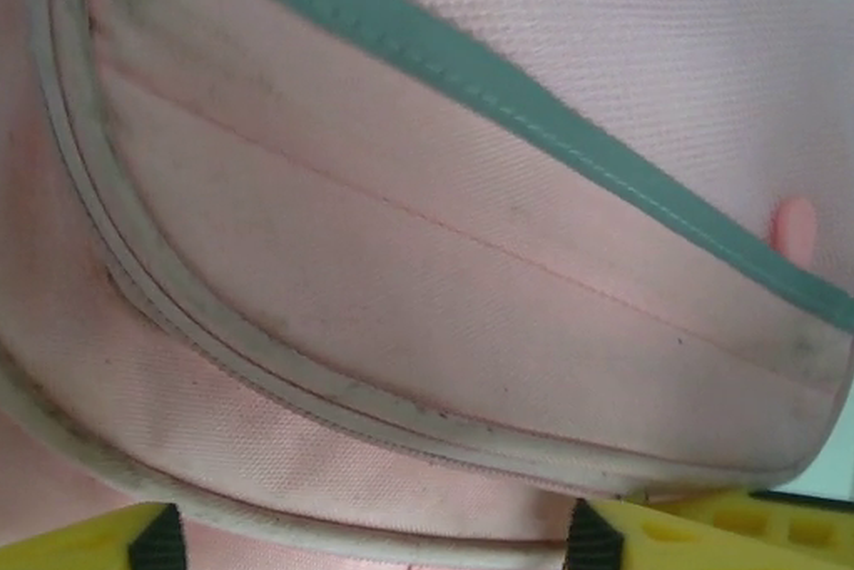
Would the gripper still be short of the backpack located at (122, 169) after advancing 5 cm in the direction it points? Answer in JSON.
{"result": false}
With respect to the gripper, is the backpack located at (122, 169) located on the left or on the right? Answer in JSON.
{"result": "left"}
